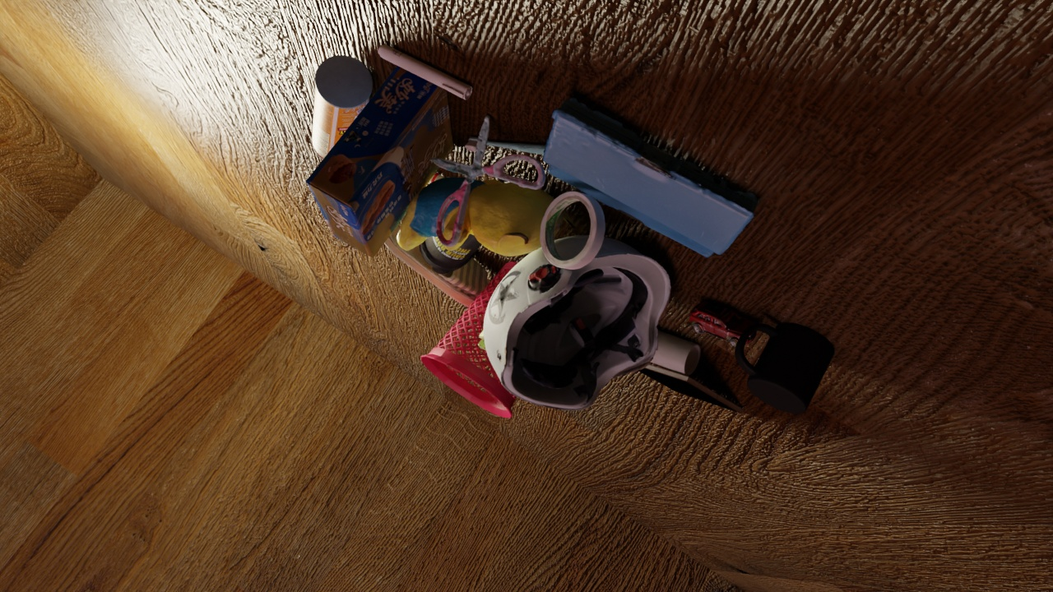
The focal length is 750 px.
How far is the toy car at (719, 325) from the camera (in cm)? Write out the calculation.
Opposite edges: (691, 311), (751, 332)
Physical span across the line of sight ≈ 8.4 cm
Span in the image = √((751 − 691)² + (332 − 311)²) = 64 px
Distance from the camera = focal length × physical span / span in the image = 750 × 8.4 / 64 = 98.4 cm
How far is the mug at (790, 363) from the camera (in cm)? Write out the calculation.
Opposite edges: (737, 340), (820, 382)
Physical span across the line of sight ≈ 11.8 cm
Span in the image = √((820 − 737)² + (382 − 340)²) = 93 px
Distance from the camera = focal length × physical span / span in the image = 750 × 11.8 / 93 = 95.2 cm
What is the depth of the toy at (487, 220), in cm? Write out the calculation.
Opposite edges: (405, 211), (541, 221)
Physical span across the line of sight ≈ 18.2 cm
Span in the image = √((541 − 405)² + (221 − 211)²) = 136 px
Distance from the camera = focal length × physical span / span in the image = 750 × 18.2 / 136 = 100.4 cm
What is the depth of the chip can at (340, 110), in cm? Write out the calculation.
Opposite edges: (329, 58), (322, 157)
Physical span across the line of sight ≈ 14.5 cm
Span in the image = √((329 − 322)² + (157 − 58)²) = 99 px
Distance from the camera = focal length × physical span / span in the image = 750 × 14.5 / 99 = 109.8 cm
